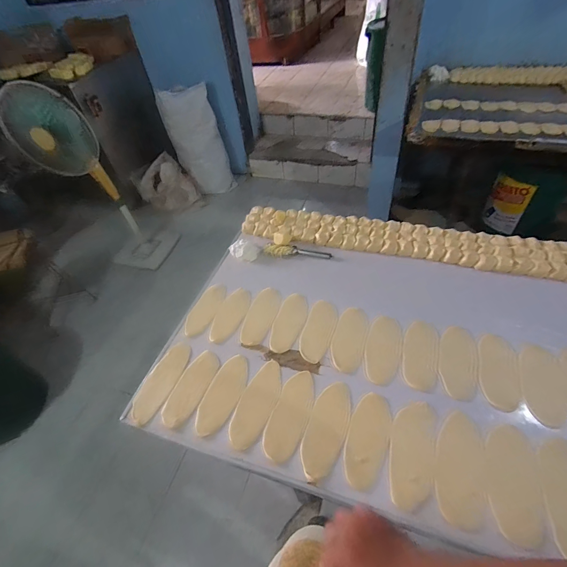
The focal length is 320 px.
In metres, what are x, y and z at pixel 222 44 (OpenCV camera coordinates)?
(-0.414, -1.627, 2.147)

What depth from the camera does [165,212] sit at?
251.8 centimetres

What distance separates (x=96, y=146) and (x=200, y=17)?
1.16 meters

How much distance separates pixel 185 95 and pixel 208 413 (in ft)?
7.88

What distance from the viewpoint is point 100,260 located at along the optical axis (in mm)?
2199

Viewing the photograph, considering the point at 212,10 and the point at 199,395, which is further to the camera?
the point at 212,10

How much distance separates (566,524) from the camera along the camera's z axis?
19.19 inches

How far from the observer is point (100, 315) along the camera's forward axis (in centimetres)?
201.7

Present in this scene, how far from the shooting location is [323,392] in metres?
0.69

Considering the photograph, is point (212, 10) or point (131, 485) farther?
point (212, 10)

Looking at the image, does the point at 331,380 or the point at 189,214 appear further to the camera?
the point at 189,214

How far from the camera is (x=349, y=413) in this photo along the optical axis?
0.65 m

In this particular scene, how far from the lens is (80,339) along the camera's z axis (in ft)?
6.08

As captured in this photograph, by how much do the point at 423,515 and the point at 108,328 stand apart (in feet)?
6.51

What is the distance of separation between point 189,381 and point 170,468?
0.88 m

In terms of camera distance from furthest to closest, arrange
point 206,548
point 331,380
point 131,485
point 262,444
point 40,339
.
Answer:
point 40,339 → point 131,485 → point 206,548 → point 331,380 → point 262,444

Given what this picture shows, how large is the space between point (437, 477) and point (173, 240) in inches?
93.77

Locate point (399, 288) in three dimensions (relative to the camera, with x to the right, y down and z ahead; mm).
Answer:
(357, 16, 971)

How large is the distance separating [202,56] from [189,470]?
2.59 meters

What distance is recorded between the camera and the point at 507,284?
2.853ft

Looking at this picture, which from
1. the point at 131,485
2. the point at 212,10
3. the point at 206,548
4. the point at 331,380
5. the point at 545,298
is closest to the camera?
the point at 331,380

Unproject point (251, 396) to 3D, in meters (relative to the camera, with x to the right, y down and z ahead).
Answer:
(-0.071, 0.252, 0.702)

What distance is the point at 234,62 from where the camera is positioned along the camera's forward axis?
2.29 meters
